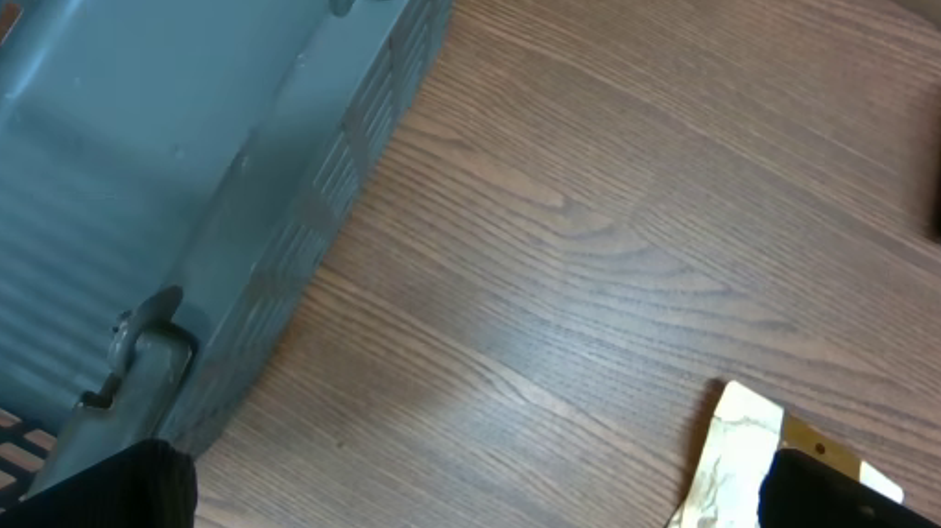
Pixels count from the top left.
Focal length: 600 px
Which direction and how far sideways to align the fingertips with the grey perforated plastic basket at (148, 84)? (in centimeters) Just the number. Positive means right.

-21.9

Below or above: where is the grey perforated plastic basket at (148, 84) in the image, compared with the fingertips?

above

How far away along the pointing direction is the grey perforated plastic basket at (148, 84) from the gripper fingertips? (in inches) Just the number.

13.5

